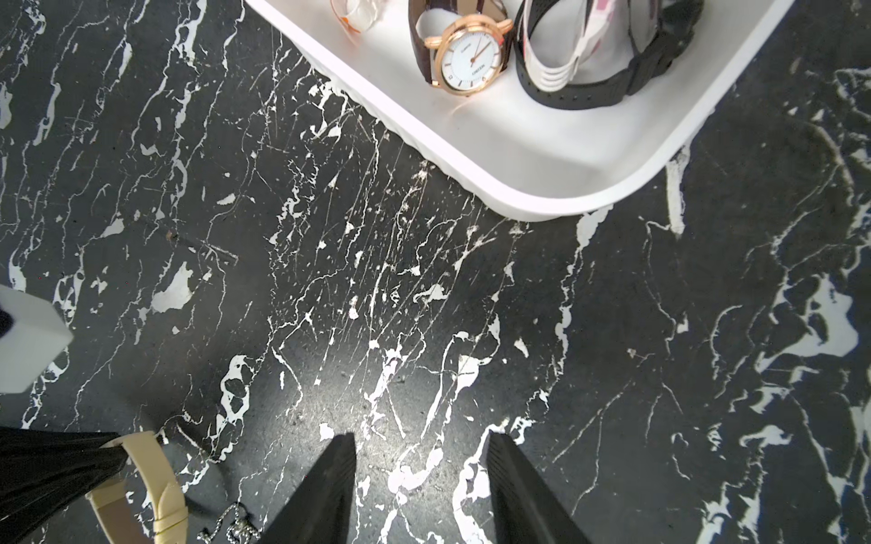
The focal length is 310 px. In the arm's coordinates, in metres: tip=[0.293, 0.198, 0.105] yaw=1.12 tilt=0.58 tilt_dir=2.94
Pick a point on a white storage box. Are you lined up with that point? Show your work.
White storage box: at (545, 163)
Spot straight below the gripper: (450, 378)
Offset right in the picture ~ 0.058 m
Offset up in the picture ~ 0.124 m
Picture right, in the arm's axes = (cos(yaw), sin(yaw)) = (cos(1.12), sin(1.12)) = (0.436, 0.900)
Picture up, in the arm's axes = (-sin(yaw), cos(yaw)) = (-0.900, 0.436)
Move = offset right * picture right + offset up * picture up = 0.058 * (0.436, 0.900) + 0.124 * (-0.900, 0.436) = (-0.086, 0.106) m
Target = tip + move = (0.293, 0.198) + (-0.086, 0.106) = (0.207, 0.304) m
Distance to move = sqrt((-0.086)**2 + 0.106**2) = 0.136 m
Lined up (within 0.02 m)? 0.136 >= 0.02, so no
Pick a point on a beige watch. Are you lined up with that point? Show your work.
Beige watch: at (107, 497)
Spot straight below the gripper: (450, 378)
Offset right in the picture ~ -0.225 m
Offset up in the picture ~ -0.078 m
Picture right, in the arm's axes = (cos(yaw), sin(yaw)) = (cos(1.12), sin(1.12)) = (0.436, 0.900)
Picture up, in the arm's axes = (-sin(yaw), cos(yaw)) = (-0.900, 0.436)
Move = offset right * picture right + offset up * picture up = -0.225 * (0.436, 0.900) + (-0.078) * (-0.900, 0.436) = (-0.028, -0.237) m
Target = tip + move = (0.293, 0.198) + (-0.028, -0.237) = (0.265, -0.039) m
Distance to move = sqrt((-0.028)**2 + (-0.237)**2) = 0.239 m
Lined up (within 0.02 m)? 0.239 >= 0.02, so no
